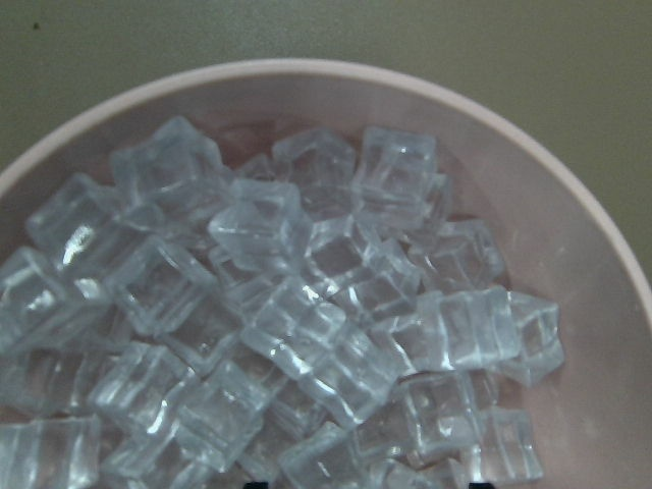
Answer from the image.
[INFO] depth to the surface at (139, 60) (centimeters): 20.1
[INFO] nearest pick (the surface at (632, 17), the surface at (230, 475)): surface at (230, 475)
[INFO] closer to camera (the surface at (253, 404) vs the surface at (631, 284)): surface at (631, 284)
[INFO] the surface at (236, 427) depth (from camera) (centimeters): 15.4
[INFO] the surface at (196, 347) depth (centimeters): 15.5
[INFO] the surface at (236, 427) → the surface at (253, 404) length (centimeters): 0.9
